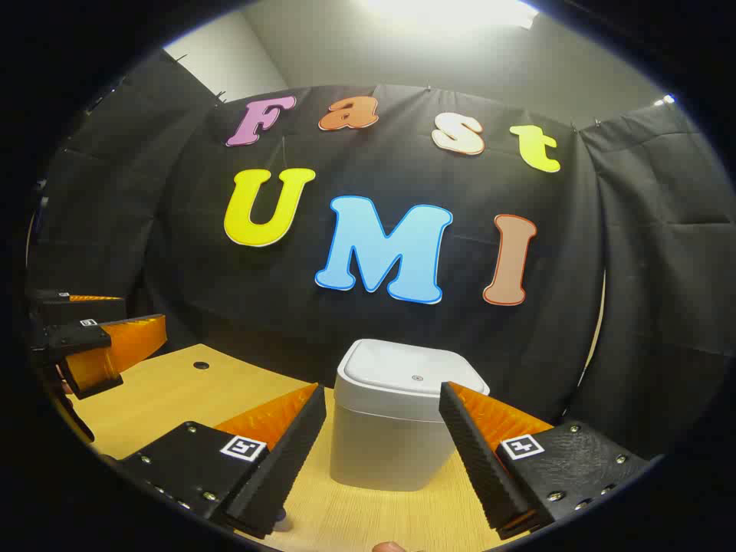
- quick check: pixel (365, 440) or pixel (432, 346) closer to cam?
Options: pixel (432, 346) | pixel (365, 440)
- pixel (365, 440)
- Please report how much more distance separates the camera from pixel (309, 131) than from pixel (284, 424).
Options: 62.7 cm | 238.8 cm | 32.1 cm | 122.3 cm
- 62.7 cm
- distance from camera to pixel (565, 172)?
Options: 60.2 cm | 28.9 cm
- 60.2 cm
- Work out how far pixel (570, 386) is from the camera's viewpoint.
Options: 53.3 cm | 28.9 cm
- 53.3 cm
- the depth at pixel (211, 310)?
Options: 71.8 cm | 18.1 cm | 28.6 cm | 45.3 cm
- 71.8 cm
